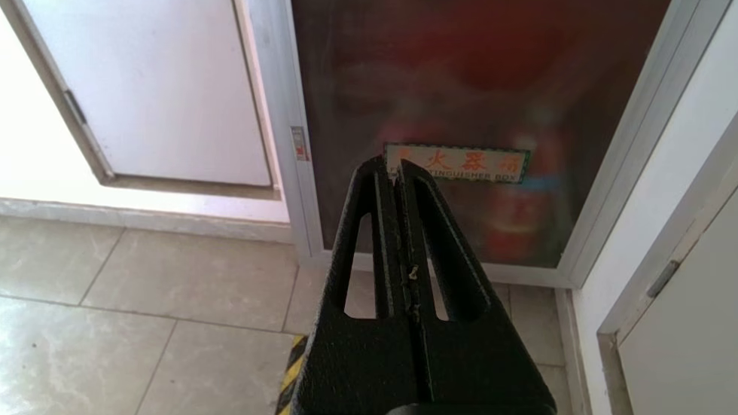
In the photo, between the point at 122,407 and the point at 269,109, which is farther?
the point at 122,407

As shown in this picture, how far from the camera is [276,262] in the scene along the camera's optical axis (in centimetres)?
144.2

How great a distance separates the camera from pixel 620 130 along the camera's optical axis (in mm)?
827

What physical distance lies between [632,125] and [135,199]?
4.331 ft

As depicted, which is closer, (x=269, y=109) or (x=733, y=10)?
(x=733, y=10)

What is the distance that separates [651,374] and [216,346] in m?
0.977

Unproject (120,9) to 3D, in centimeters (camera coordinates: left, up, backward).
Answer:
(54.8, 43.7, -103.6)

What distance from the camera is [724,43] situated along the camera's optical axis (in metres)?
0.657

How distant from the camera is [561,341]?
1245 mm

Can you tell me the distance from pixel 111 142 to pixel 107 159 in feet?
0.258

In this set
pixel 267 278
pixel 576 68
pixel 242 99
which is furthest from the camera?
pixel 267 278

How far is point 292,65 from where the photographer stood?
837 millimetres

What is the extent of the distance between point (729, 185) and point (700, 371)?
0.885 ft

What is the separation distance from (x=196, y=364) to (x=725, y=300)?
1.117m

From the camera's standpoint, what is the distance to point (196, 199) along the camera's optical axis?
4.614 ft

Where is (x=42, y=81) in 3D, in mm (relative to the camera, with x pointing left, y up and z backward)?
(809, 311, -1163)

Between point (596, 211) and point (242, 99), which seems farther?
point (242, 99)

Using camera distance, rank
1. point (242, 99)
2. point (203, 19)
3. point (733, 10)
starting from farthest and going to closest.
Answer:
point (242, 99) → point (203, 19) → point (733, 10)

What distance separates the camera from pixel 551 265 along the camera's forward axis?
1.122 m

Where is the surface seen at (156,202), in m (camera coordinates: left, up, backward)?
(0.645, 0.014, -1.459)

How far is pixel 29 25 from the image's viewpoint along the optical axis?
3.574 feet

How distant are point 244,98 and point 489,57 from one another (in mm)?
632

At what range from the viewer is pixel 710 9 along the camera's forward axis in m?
0.658
